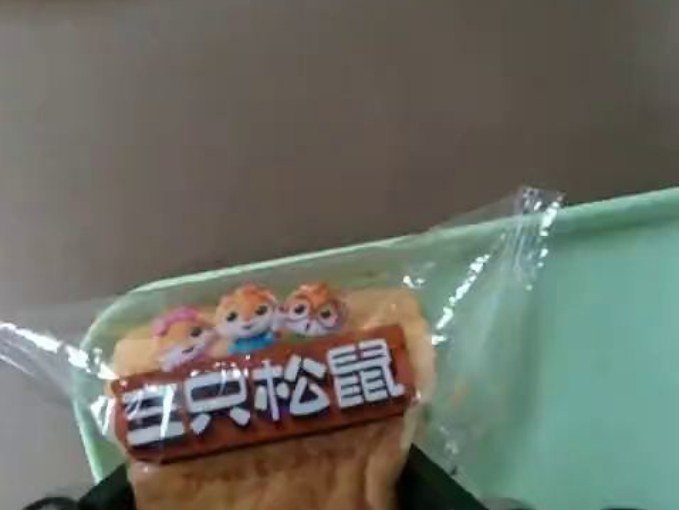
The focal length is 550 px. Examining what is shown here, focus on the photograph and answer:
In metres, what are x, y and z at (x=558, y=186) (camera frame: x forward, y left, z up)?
(0.162, -0.064, 0.020)

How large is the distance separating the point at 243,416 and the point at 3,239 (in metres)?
0.104

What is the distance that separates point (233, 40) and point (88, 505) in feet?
0.395

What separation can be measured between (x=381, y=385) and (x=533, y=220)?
0.074m

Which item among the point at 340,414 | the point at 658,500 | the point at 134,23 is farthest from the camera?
the point at 658,500

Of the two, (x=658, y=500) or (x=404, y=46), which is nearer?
(x=404, y=46)

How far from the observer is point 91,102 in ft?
0.506

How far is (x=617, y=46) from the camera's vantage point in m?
0.157

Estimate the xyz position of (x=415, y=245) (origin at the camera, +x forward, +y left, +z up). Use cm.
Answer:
(15.3, -2.1, 0.3)

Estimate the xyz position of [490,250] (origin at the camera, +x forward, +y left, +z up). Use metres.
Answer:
(0.157, -0.042, 0.001)

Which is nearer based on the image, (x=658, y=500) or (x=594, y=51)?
(x=594, y=51)

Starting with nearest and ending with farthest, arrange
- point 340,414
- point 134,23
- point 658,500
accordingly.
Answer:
point 340,414 → point 134,23 → point 658,500

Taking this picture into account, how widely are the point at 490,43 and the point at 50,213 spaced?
0.135m

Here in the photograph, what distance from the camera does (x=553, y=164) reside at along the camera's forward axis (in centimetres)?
16.1

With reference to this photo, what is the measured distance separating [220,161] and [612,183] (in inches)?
4.49

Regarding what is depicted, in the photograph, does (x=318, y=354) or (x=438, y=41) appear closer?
(x=318, y=354)

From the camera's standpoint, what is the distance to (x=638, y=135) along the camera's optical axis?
161 millimetres

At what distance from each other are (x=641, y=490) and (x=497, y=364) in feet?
0.221

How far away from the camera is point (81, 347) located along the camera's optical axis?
151 millimetres

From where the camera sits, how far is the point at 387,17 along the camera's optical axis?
6.05 inches

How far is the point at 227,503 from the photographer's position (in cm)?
11.0

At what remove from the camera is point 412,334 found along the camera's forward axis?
11.7 cm

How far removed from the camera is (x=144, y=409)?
105 mm
